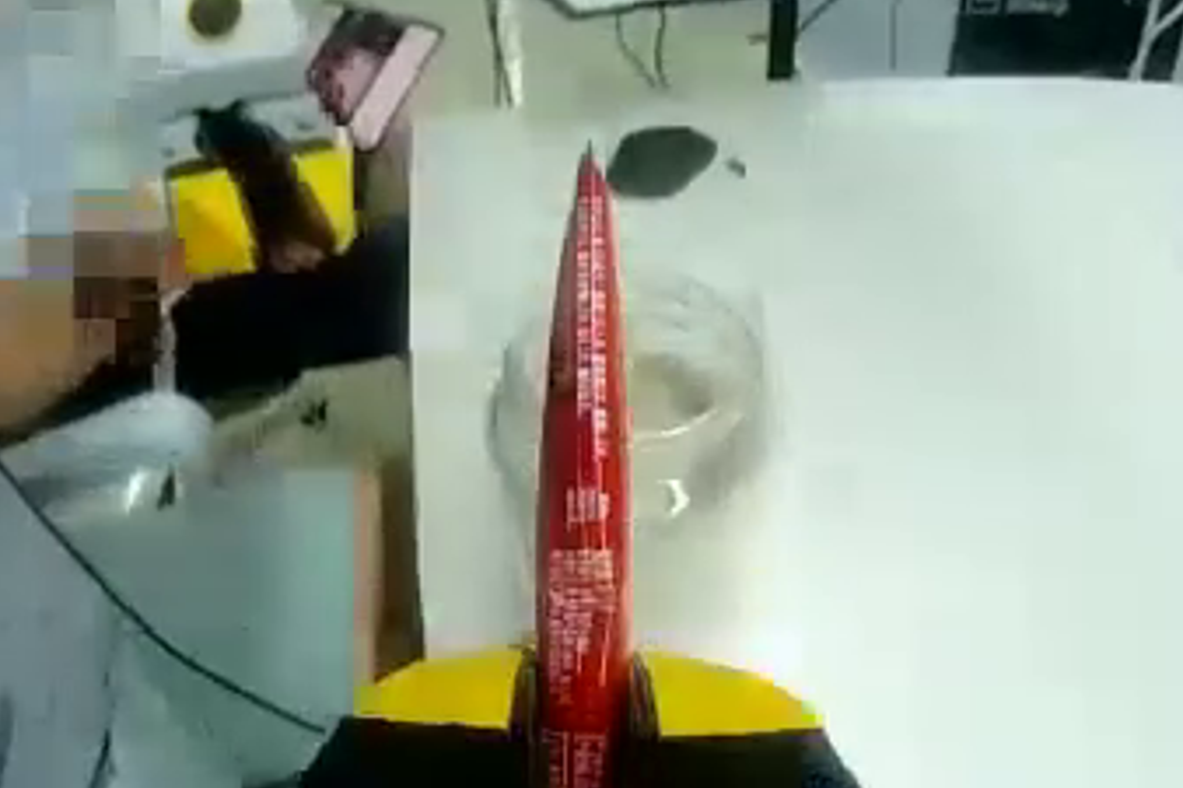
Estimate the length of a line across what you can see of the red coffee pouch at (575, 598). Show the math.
Actual size ~ 1.3 cm
Edges: (537, 597), (628, 600)
Size in the image = sqrt((628 - 537)**2 + (600 - 597)**2) = 91 px
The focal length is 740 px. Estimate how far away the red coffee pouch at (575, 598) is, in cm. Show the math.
Distance from the camera = focal length * actual size / size in the image = 740 * 1.3 / 91 = 10.6 cm
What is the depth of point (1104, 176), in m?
0.581
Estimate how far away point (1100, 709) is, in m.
0.225
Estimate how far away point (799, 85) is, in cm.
72.8
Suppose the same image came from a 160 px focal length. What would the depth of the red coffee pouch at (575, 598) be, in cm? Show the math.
Distance from the camera = focal length * actual size / size in the image = 160 * 1.3 / 91 = 2.3 cm
